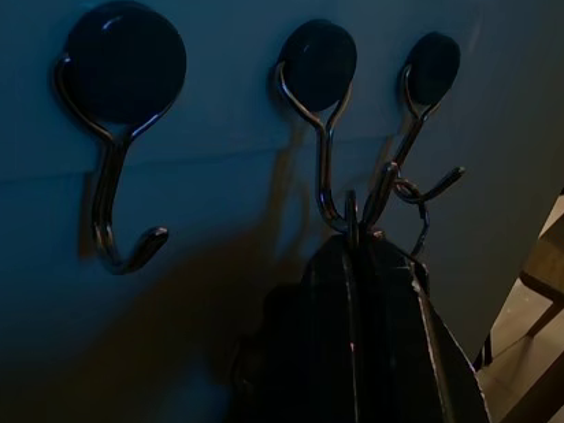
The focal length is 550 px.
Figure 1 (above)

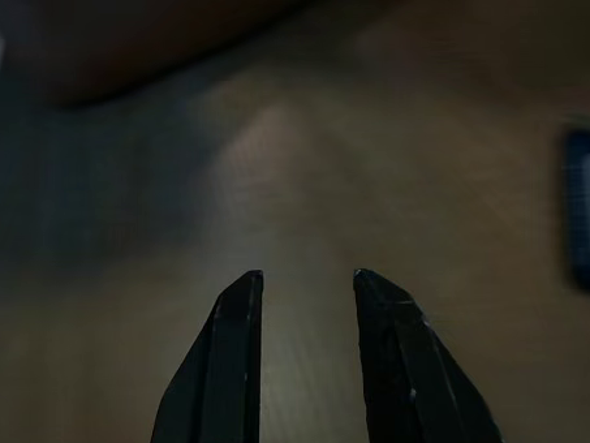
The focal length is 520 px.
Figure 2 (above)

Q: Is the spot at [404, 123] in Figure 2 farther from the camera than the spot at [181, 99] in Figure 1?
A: yes
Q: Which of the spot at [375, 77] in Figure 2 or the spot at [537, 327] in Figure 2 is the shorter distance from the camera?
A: spot at [537, 327] in Figure 2
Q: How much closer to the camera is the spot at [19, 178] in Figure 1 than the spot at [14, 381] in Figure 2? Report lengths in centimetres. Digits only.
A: 7.8
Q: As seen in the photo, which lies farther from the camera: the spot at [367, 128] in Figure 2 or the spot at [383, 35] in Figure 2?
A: spot at [383, 35] in Figure 2
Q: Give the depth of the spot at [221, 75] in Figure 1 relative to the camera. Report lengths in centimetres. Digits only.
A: 10.1
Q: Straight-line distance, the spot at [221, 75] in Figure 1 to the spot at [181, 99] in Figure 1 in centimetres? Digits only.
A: 0.9
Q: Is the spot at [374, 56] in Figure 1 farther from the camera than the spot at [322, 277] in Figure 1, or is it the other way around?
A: spot at [374, 56] in Figure 1
